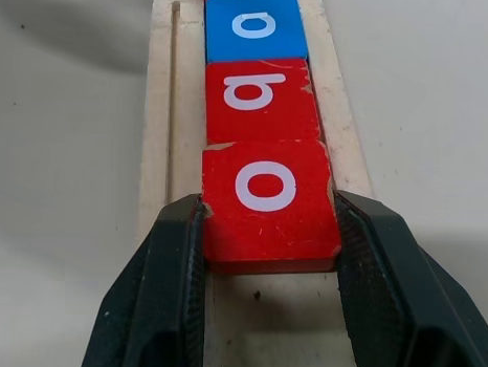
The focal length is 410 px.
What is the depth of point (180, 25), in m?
0.14
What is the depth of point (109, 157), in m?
0.12
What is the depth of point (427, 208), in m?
0.11
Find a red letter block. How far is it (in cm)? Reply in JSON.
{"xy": [270, 221], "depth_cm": 8.9}
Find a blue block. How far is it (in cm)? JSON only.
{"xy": [247, 27], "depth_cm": 13.1}
